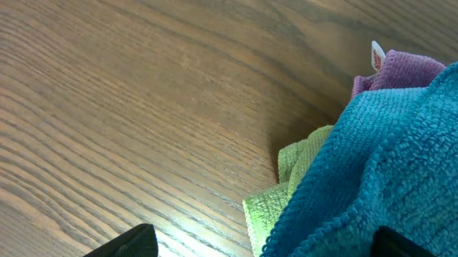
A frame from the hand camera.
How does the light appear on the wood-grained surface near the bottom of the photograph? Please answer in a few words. A bright, glossy reflection
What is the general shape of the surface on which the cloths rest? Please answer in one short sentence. The visible part of the surface is broad and flat.
my fingertips and the blue cloth at 421,161: how far apart? Reply in plain English. I'd put it at 66 millimeters.
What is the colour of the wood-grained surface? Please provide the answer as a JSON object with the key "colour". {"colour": "brown"}
